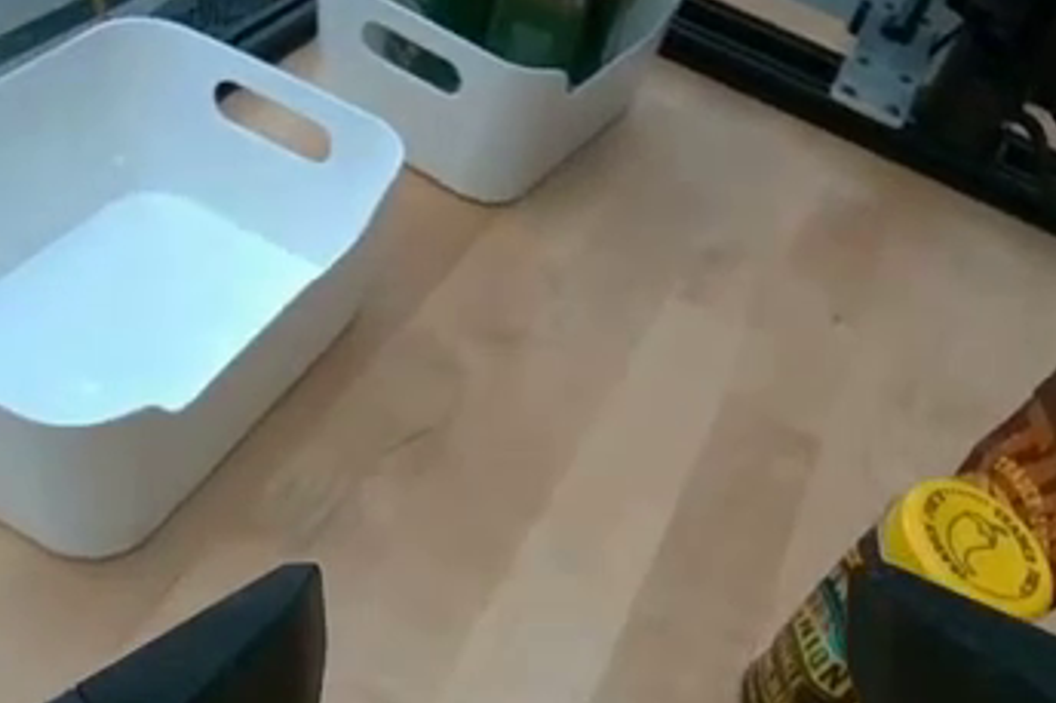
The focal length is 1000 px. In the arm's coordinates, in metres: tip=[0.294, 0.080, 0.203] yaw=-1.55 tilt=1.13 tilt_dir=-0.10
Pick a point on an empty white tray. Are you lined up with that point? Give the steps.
Empty white tray: pixel (81, 287)
Spot straight below the gripper: below the image
Gap right in the image ≈ -0.135 m
Gap up in the image ≈ 0.269 m
Image right, in the arm's axes = (cos(yaw), sin(yaw)) = (cos(-1.55), sin(-1.55)) = (0.021, -1.000)
Image up, in the arm's axes = (-sin(yaw), cos(yaw)) = (1.000, 0.021)
Move = gap right × image right + gap up × image up = -0.135 × (0.021, -1.000) + 0.269 × (1.000, 0.021) = (0.266, 0.141) m
Goal = tip + move = (0.294, 0.080) + (0.266, 0.141) = (0.560, 0.221) m
Distance to move = √(0.266² + 0.141²) = 0.301 m
Lined up (within 0.02 m)? 0.301 ≥ 0.02, so no
